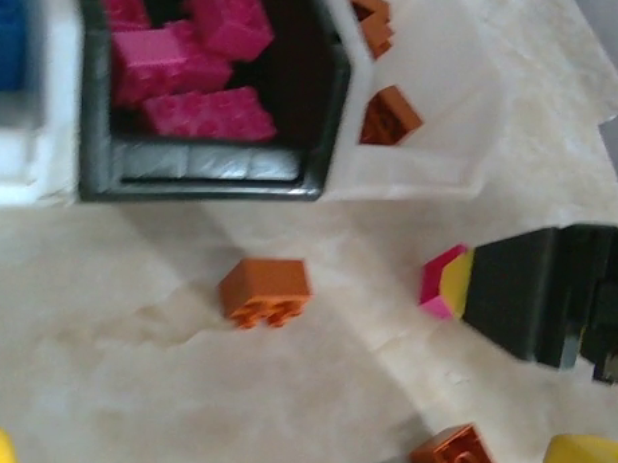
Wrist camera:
Could you tell me how far apart the surface at column 602, row 395 and the black bin seen at column 196, row 183 really are?
Answer: 30.9 cm.
Could you tell me how far apart the surface at column 420, row 324 and the lone orange lego seen at column 266, row 293 really are?
Answer: 11.9 cm.
Could you tell me how far apart the surface at column 220, row 109 and the surface at column 157, row 66 really are?
Answer: 3.7 cm.
Could you tell me how far apart the surface at column 311, row 321 and the surface at column 565, row 172 really are?
Answer: 31.6 cm.
What is the depth value of the black bin seen at column 196, row 183?
Answer: 23.3 cm.
Find the depth of the lone orange lego seen at column 266, row 293.
Answer: 22.5 cm.
Give me the range from the camera to the surface at column 333, row 159.
Answer: 26.5 cm.
farther from camera: the surface at column 420, row 324 or the surface at column 565, row 172?
Answer: The surface at column 565, row 172.
